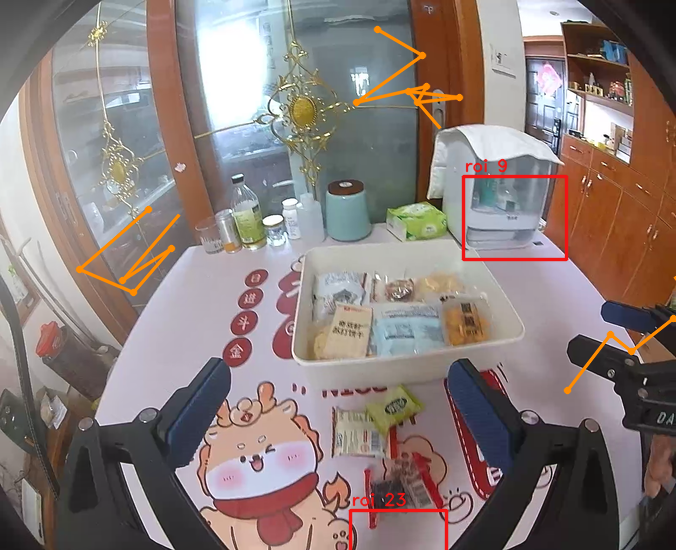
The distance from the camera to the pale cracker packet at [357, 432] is 28.6 centimeters.
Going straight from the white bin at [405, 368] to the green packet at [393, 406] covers 5.2 centimeters.
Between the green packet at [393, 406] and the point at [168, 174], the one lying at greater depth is the point at [168, 174].
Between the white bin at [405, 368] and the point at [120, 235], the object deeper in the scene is the point at [120, 235].
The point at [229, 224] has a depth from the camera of 62.1 centimeters.
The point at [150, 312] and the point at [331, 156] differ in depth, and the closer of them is the point at [150, 312].
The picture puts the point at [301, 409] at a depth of 33.1 centimeters.
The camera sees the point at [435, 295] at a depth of 39.3 centimeters.
